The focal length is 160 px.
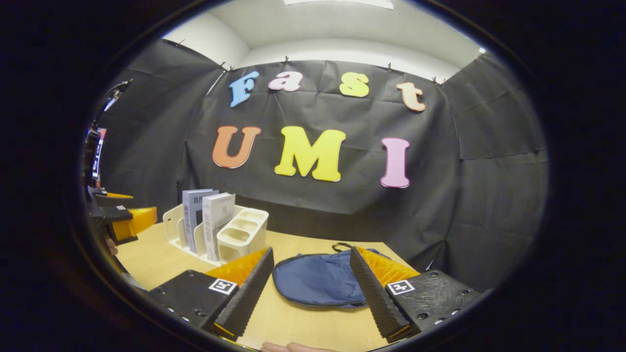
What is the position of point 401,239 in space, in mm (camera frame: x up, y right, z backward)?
(-318, 526, -783)

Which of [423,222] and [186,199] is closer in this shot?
[186,199]

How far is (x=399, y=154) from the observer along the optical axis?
725 millimetres

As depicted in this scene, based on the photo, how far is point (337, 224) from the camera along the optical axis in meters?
0.807

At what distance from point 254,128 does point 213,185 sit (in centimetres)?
46.9

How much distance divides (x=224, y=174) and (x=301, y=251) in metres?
0.669

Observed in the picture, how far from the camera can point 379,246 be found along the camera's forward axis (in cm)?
77.1

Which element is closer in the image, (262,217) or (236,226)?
(236,226)

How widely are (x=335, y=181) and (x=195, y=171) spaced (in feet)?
2.974

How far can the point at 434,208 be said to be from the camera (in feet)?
2.322

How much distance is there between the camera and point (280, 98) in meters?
0.849

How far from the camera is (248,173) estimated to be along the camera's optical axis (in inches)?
33.65

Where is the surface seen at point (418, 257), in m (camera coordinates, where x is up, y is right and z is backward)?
(-0.461, 0.664, -0.740)

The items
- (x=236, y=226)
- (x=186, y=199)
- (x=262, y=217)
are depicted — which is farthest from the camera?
(x=262, y=217)

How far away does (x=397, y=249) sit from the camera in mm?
786

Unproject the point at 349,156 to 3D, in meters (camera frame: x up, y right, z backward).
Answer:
(0.207, 0.206, -0.799)

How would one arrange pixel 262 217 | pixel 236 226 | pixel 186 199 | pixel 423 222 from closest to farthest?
pixel 186 199, pixel 236 226, pixel 262 217, pixel 423 222

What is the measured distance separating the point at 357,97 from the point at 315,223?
879 millimetres

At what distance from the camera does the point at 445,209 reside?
0.680m

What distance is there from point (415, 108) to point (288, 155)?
0.868m

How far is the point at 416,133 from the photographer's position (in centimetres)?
70.5

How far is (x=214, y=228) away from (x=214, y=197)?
9.7 centimetres
